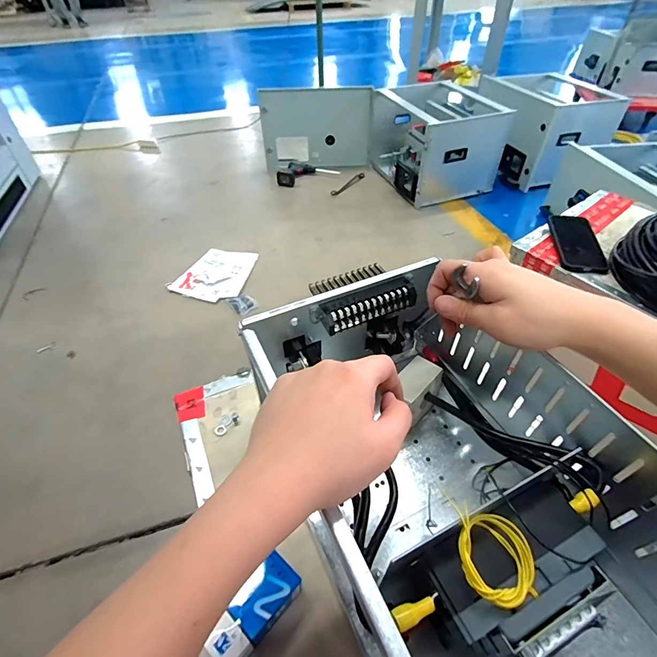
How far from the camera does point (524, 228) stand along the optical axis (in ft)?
6.405

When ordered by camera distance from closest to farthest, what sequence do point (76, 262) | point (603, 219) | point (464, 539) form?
point (464, 539) → point (603, 219) → point (76, 262)

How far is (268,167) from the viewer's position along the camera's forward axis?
211.4 cm

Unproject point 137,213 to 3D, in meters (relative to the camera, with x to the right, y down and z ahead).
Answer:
(-0.915, -0.549, 1.815)

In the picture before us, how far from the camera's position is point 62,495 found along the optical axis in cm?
83.3

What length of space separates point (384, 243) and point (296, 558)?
1.432m

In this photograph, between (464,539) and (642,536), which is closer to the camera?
(464,539)

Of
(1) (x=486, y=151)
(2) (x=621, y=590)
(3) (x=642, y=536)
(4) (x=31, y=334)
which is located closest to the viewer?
(3) (x=642, y=536)

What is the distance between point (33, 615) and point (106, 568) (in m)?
0.137

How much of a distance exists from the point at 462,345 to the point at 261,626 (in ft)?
1.133

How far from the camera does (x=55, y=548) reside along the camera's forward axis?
805 mm

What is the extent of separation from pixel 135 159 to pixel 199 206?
0.673 m

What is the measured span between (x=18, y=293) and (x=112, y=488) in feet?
3.083

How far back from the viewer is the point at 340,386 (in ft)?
0.844

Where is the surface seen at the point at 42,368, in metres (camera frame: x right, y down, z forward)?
(-0.861, 0.122, 1.142)

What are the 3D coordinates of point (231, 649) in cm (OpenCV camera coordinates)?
(-7.7, 25.5, 30.2)

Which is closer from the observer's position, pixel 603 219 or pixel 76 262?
pixel 603 219

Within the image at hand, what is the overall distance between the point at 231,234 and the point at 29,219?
938mm

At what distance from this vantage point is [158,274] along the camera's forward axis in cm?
141.9

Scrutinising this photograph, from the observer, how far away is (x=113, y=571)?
29.67 inches

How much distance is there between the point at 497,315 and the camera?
1.078 ft

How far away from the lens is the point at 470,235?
1596mm

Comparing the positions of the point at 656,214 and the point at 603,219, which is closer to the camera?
the point at 656,214
